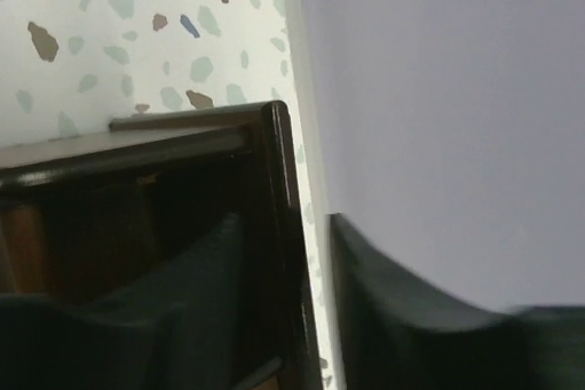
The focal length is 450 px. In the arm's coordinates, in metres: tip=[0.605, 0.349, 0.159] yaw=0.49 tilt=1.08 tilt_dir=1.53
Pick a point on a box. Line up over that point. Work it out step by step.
Box: at (276, 151)
Going straight down, the gripper lands at: (283, 223)
Offset right in the image ≈ -0.009 m
Offset up in the image ≈ 0.024 m
Image right, in the arm's axes = (cos(yaw), sin(yaw)) = (cos(0.49), sin(0.49)) = (0.882, 0.471)
Image up, in the arm's axes = (-sin(yaw), cos(yaw)) = (-0.471, 0.882)
Move = offset right × image right + offset up × image up = -0.009 × (0.882, 0.471) + 0.024 × (-0.471, 0.882) = (-0.019, 0.017) m
Target = tip + move = (0.605, 0.349) + (-0.019, 0.017) = (0.586, 0.366) m
Length of the move = √((-0.019)² + 0.017²) = 0.025 m
Lined up already (within 0.02 m)? 0.025 ≥ 0.02, so no
